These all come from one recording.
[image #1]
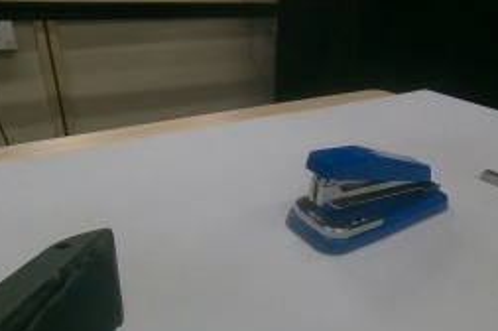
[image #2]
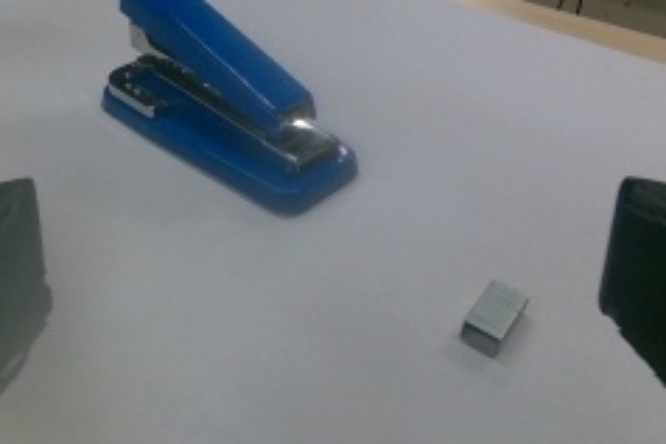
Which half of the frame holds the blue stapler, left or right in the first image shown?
Right

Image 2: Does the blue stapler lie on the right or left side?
Left

